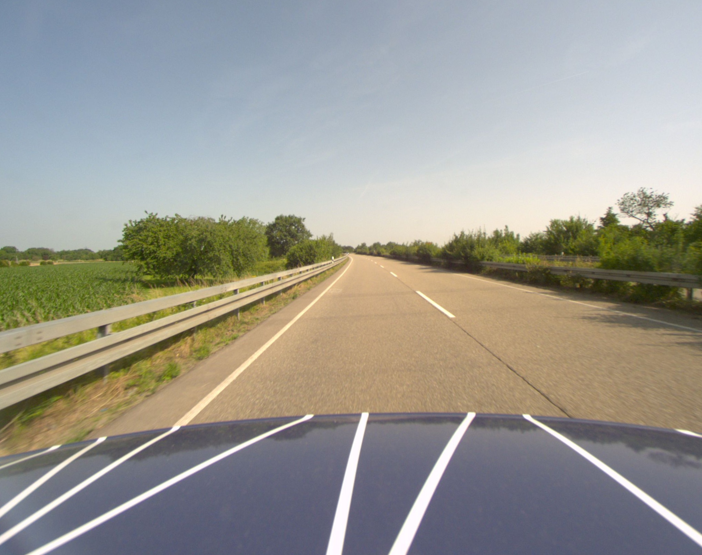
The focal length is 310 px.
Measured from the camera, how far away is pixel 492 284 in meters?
13.7

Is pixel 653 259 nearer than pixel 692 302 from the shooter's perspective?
No

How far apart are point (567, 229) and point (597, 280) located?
3038 centimetres

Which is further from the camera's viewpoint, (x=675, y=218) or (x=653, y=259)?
(x=675, y=218)

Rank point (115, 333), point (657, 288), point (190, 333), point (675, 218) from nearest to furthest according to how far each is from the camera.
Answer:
point (115, 333) < point (190, 333) < point (657, 288) < point (675, 218)

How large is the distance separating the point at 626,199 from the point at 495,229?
62.4ft

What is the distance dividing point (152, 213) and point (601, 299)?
41771mm

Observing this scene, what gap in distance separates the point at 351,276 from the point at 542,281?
12.5 metres

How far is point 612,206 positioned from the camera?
43.4 meters

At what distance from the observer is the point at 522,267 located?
1411 cm

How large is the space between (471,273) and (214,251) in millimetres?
26715

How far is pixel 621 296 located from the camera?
9.04 metres

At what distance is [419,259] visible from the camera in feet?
131

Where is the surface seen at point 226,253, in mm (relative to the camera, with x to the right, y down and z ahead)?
(-12892, -2540, 33475)

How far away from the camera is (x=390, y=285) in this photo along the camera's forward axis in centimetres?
1520

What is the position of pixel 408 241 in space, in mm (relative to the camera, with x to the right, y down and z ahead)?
(10529, -6640, 56287)

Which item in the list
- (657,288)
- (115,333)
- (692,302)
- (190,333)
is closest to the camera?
(115,333)

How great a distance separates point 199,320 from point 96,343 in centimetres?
166

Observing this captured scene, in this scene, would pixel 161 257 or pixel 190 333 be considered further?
pixel 161 257

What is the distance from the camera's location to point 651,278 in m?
7.62

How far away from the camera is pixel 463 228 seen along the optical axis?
25037 millimetres

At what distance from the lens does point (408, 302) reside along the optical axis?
1021 cm

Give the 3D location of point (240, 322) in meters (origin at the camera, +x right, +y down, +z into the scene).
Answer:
(-2.73, 1.11, 8.13)
